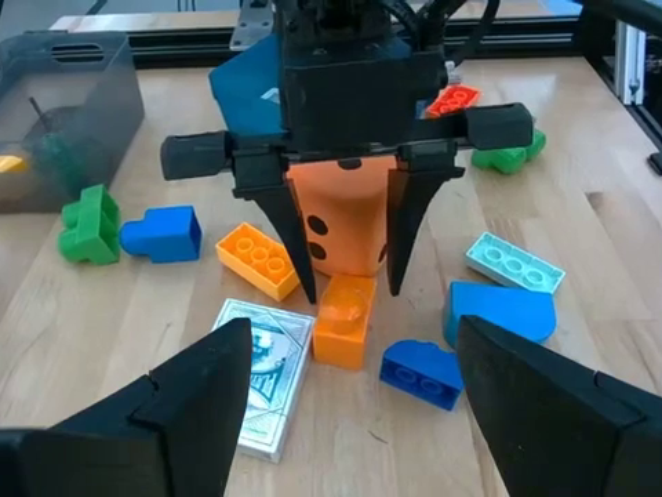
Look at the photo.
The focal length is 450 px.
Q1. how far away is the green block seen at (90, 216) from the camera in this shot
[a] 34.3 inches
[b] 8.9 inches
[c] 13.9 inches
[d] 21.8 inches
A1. [c] 13.9 inches

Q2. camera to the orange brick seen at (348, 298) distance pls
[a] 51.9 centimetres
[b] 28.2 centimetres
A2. [b] 28.2 centimetres

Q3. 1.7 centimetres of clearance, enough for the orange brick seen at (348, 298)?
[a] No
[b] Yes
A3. [a] No

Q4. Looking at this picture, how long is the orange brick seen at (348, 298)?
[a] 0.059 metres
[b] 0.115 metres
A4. [a] 0.059 metres

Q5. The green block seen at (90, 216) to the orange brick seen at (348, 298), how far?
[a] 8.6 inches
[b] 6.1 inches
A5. [a] 8.6 inches

